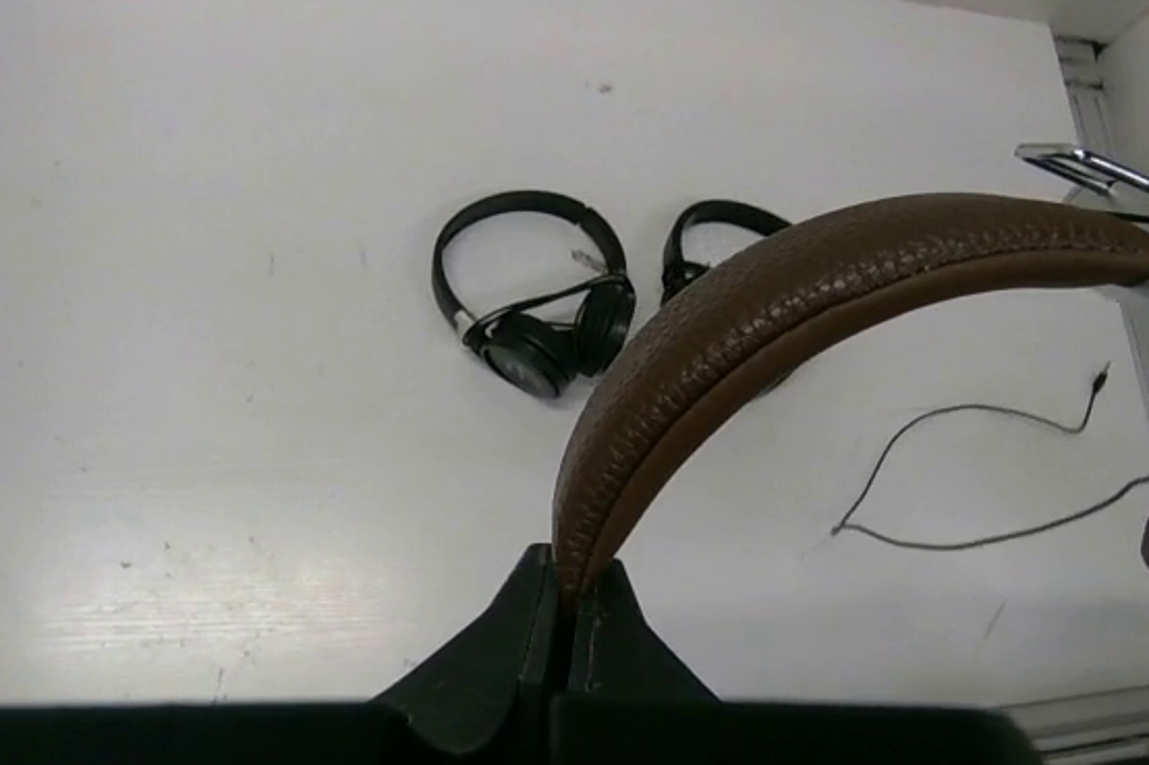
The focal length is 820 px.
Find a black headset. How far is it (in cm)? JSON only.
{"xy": [538, 355], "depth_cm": 55.7}
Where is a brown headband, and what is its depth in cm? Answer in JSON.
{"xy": [870, 262], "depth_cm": 10.4}
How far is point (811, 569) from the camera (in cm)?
64.7
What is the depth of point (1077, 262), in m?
0.106
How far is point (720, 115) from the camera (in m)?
0.722
